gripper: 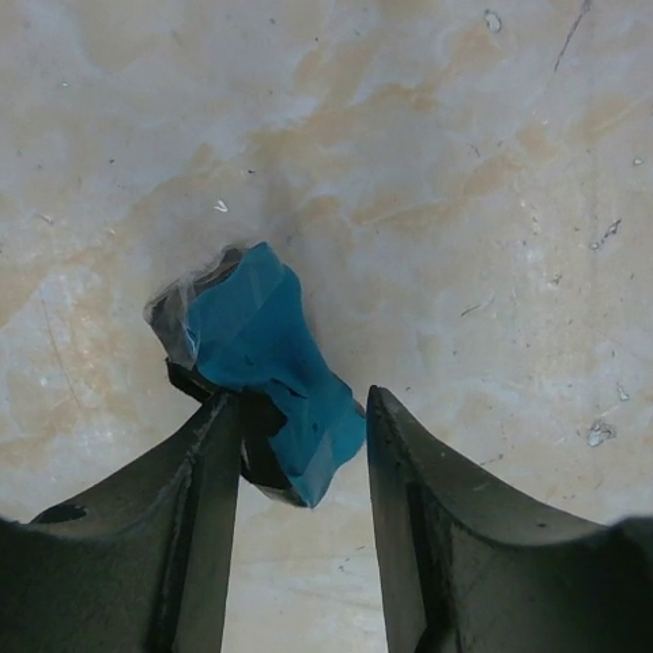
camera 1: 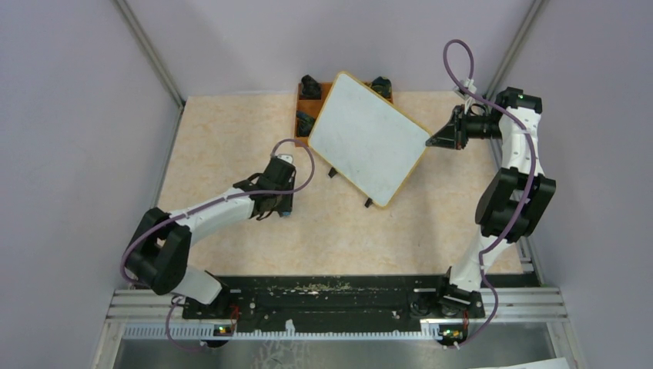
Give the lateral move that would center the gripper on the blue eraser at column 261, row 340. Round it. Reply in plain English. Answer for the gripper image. 1 cm to the left or so.
